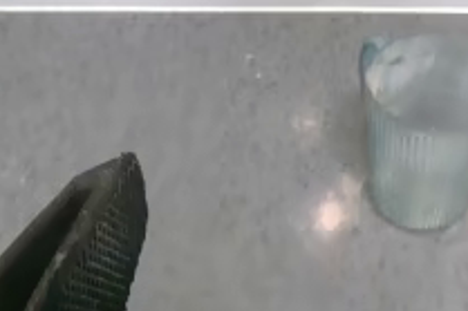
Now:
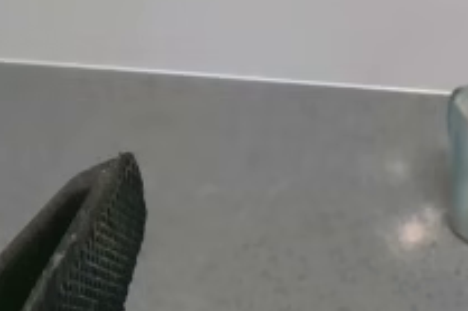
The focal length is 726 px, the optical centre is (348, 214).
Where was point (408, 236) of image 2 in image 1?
[324, 221]
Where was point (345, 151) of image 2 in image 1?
[246, 106]
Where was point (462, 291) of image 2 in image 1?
[389, 293]
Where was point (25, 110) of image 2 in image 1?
out of view
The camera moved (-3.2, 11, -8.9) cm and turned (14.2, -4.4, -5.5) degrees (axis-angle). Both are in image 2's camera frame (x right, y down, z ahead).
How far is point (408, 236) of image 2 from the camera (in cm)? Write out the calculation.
Same point in image 1: (324, 221)
Lens distortion: small
With the camera's turn undone = (324, 221) rotated by (-14.2, 4.4, 5.5) degrees = (371, 405)
Shift in y = 405 − 236 = 169 px
Pixels from centre = 405 − 214 = 191 px
Depth = (focal length × move down − pixels from centre × move ahead) ÷ shift = (726 × 11 − 191 × (-8.9)) ÷ 169 = (7986 − (-1699.9)) ÷ 169 = 9685.9 ÷ 169 = 57.3 cm
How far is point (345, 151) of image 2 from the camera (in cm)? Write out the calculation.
Same point in image 1: (246, 106)
Lens distortion: small
With the camera's turn undone = (246, 106) rotated by (-14.2, 4.4, 5.5) degrees = (305, 280)
Shift in y = 280 − 151 = 129 px
Pixels from centre = 280 − 214 = 66 px
Depth = (focal length × move down − pixels from centre × move ahead) ÷ shift = (726 × 11 − 66 × (-8.9)) ÷ 129 = (7986 − (-587.4)) ÷ 129 = 8573.4 ÷ 129 = 66.5 cm
